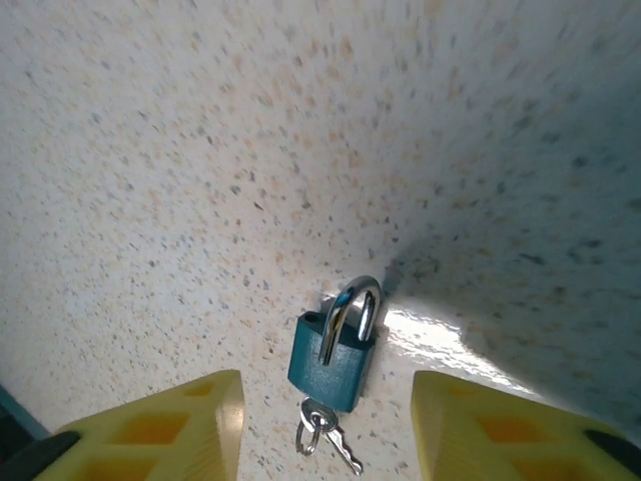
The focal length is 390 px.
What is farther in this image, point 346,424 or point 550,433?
point 346,424

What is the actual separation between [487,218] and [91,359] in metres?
0.26

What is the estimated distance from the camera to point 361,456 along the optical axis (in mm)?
132

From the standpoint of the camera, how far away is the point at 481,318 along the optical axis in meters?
0.10

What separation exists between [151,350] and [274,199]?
0.400 ft

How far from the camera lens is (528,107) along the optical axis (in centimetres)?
8.4

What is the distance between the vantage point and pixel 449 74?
3.59 inches

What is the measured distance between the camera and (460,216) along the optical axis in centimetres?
9.7

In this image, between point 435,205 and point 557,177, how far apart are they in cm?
2.8

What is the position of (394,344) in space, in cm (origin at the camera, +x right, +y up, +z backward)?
(2.1, -2.9, -11.5)

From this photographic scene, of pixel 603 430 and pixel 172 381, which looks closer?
pixel 603 430

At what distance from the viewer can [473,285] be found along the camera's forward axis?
0.323ft

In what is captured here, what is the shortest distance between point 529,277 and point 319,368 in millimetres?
64

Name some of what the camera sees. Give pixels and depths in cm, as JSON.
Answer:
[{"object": "padlock", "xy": [333, 355], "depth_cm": 11.1}, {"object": "key", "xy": [340, 447], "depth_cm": 13.6}]

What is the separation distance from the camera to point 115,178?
0.19m

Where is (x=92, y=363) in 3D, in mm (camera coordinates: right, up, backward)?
(-147, -76, -249)

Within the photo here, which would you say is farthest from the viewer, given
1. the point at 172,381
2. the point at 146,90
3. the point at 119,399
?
the point at 119,399

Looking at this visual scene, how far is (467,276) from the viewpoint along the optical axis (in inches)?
3.89
